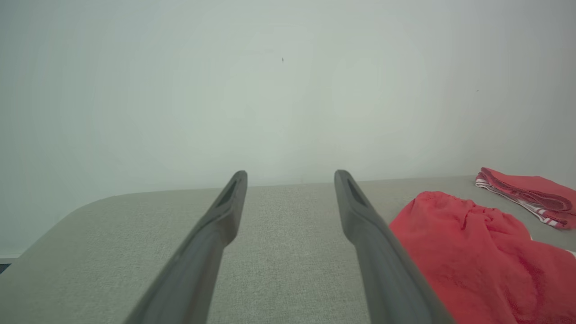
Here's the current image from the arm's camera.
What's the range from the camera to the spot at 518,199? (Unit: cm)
40.9 cm

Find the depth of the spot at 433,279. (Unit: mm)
220 mm

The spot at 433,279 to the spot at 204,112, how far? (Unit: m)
0.514 m

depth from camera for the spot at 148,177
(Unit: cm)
54.1 cm

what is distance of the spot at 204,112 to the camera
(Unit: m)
0.503 m

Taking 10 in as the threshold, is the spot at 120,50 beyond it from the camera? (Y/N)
Y

